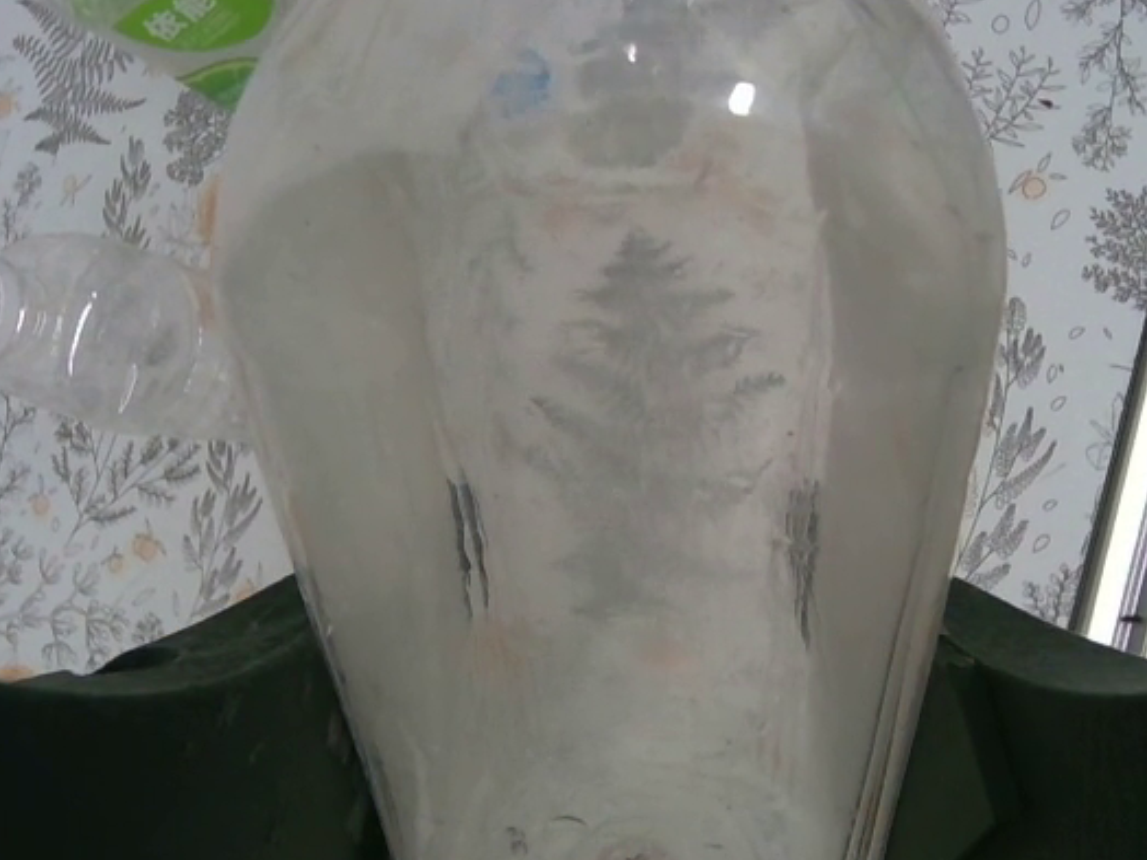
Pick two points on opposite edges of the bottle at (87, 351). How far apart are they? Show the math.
Actual size ≈ 5.9 cm
Edge pixels: (87, 237), (87, 423)
Size in pixels = 423 - 237 = 186 px
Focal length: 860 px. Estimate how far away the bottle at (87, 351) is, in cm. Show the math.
Distance from the camera = focal length * actual size / size in pixels = 860 * 5.9 / 186 = 27.3 cm
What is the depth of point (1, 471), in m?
0.424
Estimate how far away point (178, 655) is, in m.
0.074
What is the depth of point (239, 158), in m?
0.379
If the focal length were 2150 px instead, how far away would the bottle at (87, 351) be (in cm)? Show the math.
Distance from the camera = focal length * actual size / size in pixels = 2150 * 5.9 / 186 = 68.2 cm
